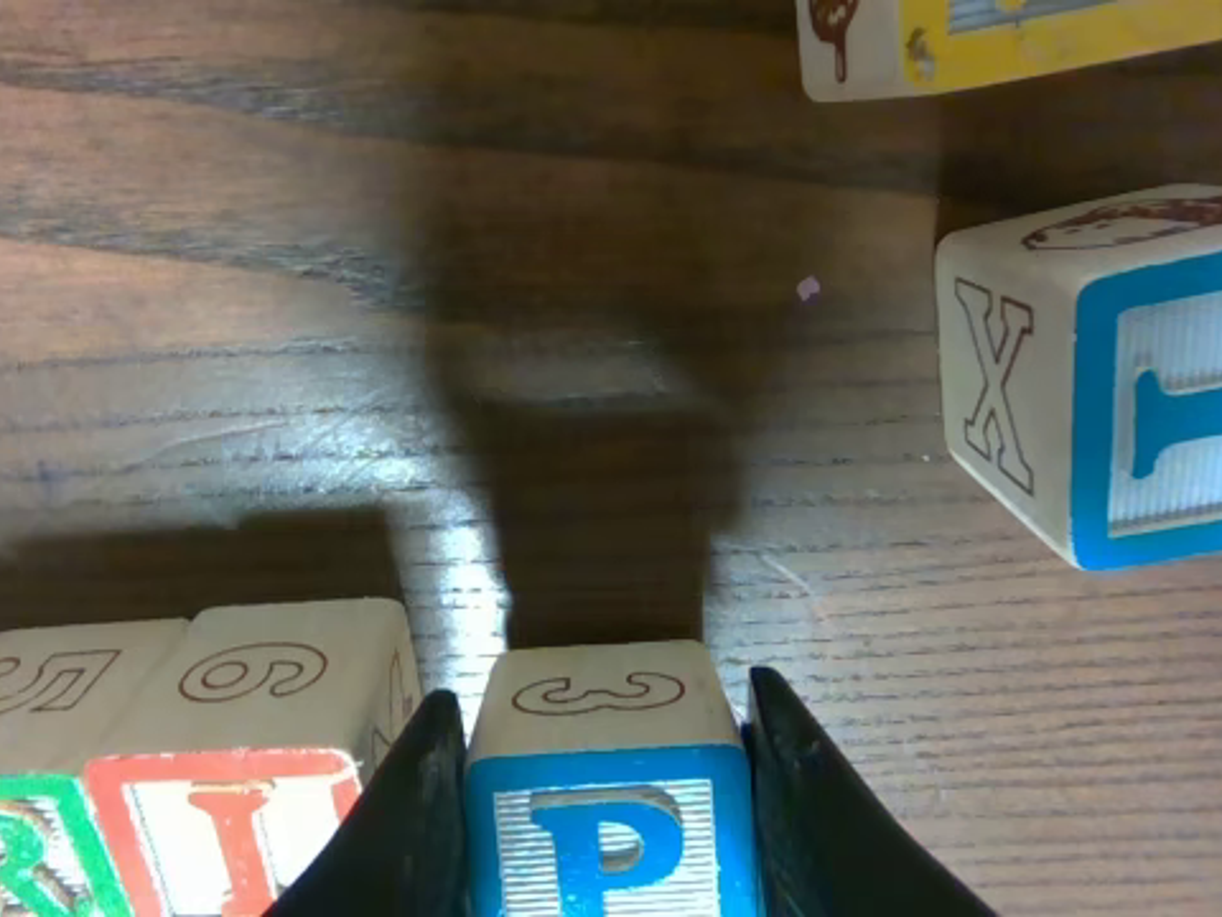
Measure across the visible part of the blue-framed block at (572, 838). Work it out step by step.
True size ~ 3.0 cm
Endpoints: (471, 844), (753, 829)
Size in pixels = sqrt((753 - 471)**2 + (844 - 829)**2) = 282 px
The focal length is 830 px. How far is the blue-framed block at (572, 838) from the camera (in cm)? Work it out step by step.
Depth = focal length * true size / size in pixels = 830 * 3.0 / 282 = 8.8 cm
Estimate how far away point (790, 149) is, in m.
0.095
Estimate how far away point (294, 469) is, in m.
0.109
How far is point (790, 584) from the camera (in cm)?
11.6
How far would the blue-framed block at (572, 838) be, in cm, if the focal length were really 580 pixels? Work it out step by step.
Depth = focal length * true size / size in pixels = 580 * 3.0 / 282 = 6.2 cm
